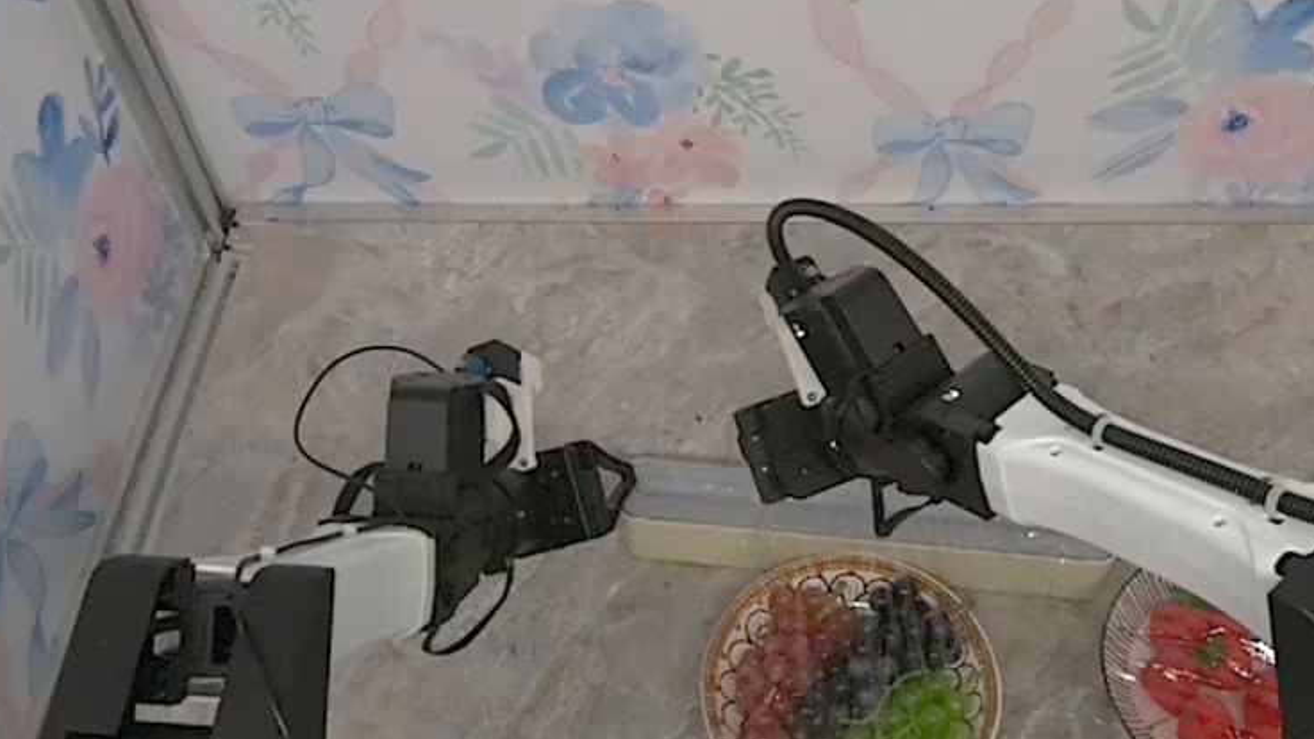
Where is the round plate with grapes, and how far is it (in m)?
(856, 657), 0.896 m
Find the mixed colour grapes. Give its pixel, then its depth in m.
(818, 661), 0.926 m
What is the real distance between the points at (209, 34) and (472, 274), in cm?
29.4
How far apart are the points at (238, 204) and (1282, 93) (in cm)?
96.8
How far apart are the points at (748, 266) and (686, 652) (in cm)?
37.8
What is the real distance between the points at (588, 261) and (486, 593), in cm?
34.1
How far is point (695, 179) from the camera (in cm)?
125.2
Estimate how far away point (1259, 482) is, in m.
0.595
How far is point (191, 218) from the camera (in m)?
1.242
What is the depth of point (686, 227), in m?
1.232
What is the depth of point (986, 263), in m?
1.208
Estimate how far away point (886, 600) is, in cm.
92.8
